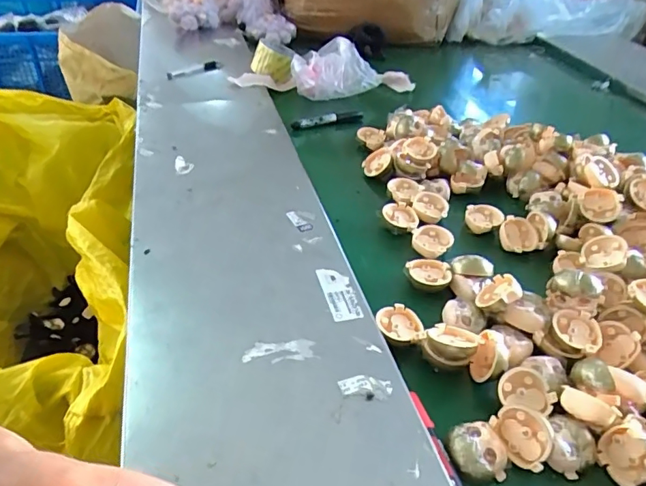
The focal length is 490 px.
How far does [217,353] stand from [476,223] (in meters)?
0.385

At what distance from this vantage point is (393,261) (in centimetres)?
61.6

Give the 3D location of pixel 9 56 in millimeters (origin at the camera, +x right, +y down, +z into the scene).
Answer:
(-1019, -607, 1607)

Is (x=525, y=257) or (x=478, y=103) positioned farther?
(x=478, y=103)

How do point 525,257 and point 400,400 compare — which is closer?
point 400,400

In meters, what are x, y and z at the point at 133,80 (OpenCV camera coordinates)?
(-0.461, -0.393, 1.199)

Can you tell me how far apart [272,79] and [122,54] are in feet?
2.186

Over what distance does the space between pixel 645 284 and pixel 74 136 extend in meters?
1.052

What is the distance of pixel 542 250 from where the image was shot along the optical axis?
632 mm

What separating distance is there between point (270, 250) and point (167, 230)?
13.2cm

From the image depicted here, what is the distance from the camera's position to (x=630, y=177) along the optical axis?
2.248 ft

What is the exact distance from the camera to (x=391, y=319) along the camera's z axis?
51.9cm

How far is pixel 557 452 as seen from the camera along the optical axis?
1.328 feet

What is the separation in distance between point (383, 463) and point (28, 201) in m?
0.894

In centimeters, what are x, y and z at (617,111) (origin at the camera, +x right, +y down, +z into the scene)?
(67.6, -30.2, 113.5)

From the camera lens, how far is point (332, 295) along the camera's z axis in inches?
20.65

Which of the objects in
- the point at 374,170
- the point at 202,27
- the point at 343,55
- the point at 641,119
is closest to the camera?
the point at 374,170

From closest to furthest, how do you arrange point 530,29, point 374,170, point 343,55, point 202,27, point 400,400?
1. point 400,400
2. point 374,170
3. point 343,55
4. point 202,27
5. point 530,29

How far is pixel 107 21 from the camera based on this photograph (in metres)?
1.379

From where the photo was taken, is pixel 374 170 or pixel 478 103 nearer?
pixel 374 170

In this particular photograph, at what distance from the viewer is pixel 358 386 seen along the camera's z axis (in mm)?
438

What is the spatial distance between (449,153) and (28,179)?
80.4 centimetres

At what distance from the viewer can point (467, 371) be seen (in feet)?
1.597
